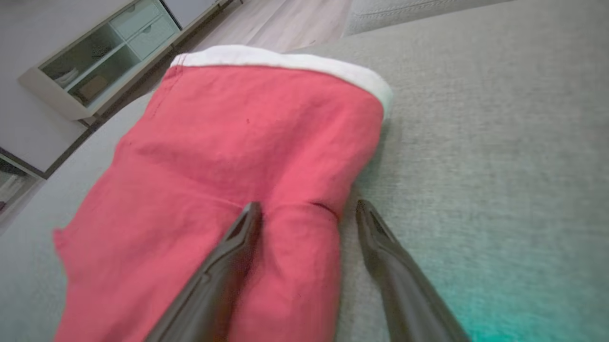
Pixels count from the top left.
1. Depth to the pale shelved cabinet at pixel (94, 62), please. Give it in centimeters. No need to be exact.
152 cm
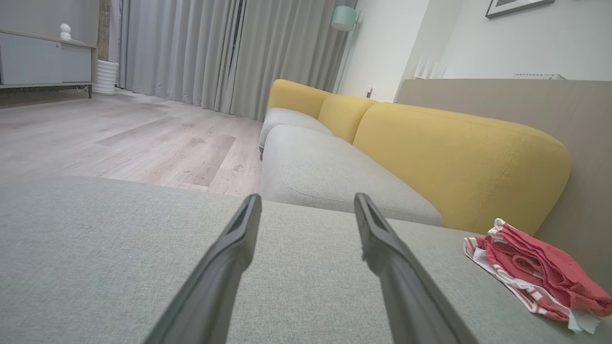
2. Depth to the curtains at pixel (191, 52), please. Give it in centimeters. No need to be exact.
307 cm
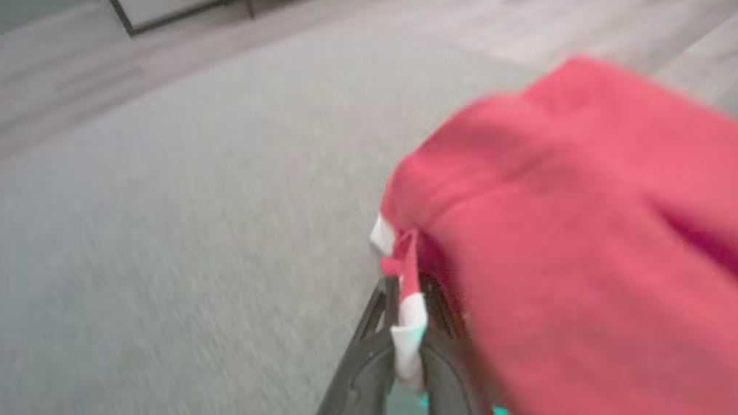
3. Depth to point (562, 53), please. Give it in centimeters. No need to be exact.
112 cm
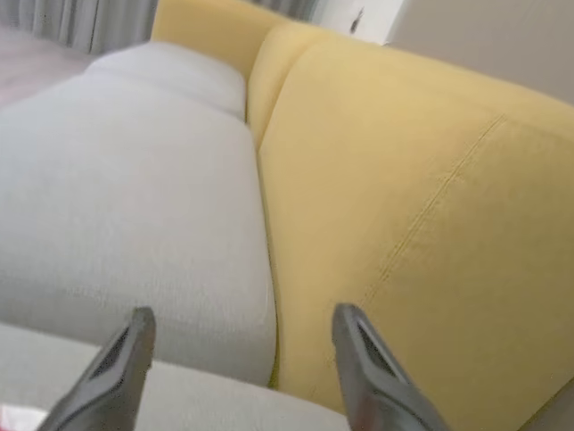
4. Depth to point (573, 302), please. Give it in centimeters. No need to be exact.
46 cm
